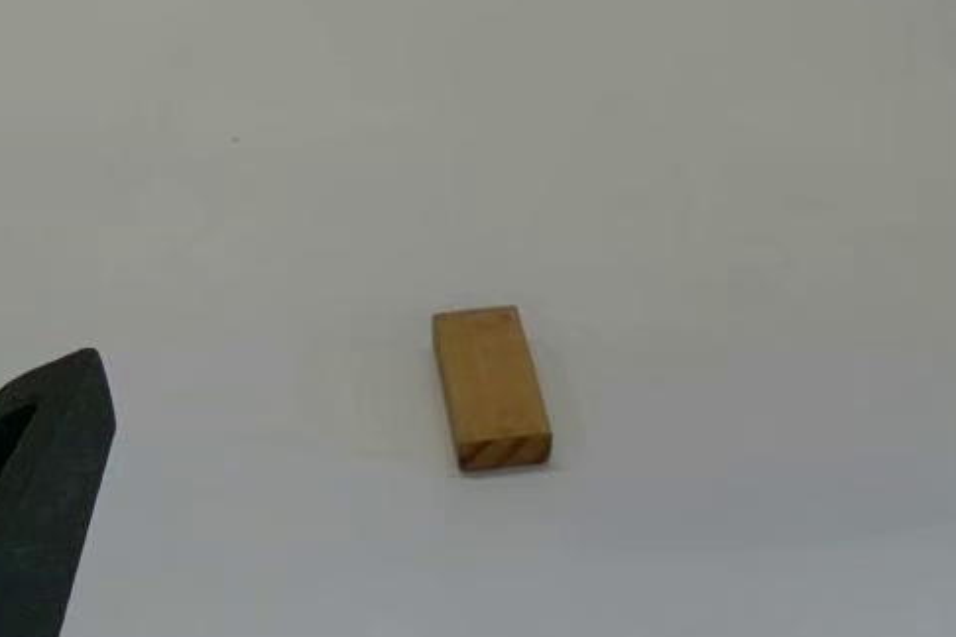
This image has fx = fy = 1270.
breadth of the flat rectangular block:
31 millimeters.
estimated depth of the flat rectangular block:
399 millimeters.
